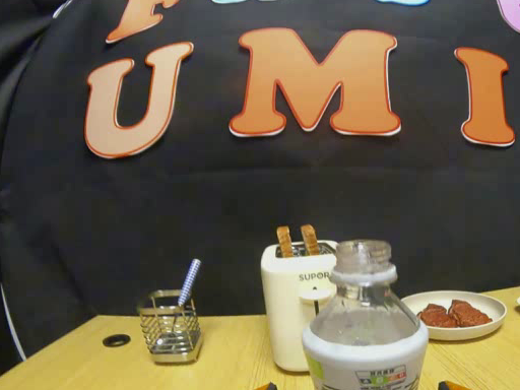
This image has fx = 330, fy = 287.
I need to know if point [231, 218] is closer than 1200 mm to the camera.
Yes
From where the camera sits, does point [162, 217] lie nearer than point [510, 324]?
No
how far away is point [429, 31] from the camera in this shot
The depth is 655 mm.
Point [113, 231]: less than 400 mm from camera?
No
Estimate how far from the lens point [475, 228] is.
603 mm.
